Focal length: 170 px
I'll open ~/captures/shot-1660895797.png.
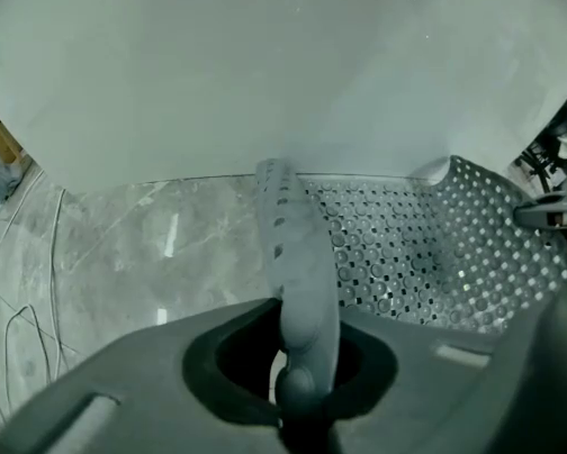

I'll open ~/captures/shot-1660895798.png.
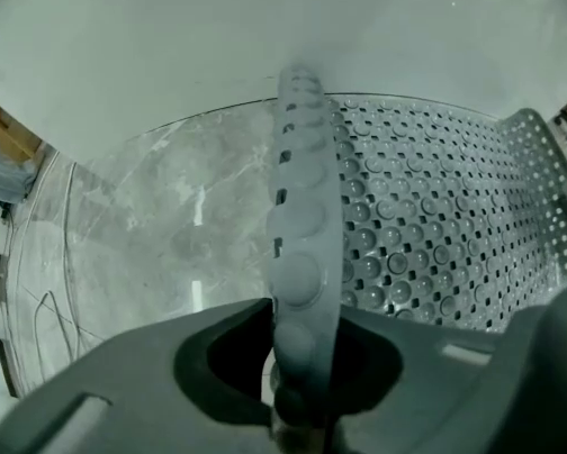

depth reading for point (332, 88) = 20 cm
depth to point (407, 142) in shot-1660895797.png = 27 cm
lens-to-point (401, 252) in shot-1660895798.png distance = 13 cm
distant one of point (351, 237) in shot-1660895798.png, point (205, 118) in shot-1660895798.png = Point (205, 118) in shot-1660895798.png
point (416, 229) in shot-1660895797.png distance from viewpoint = 28 cm
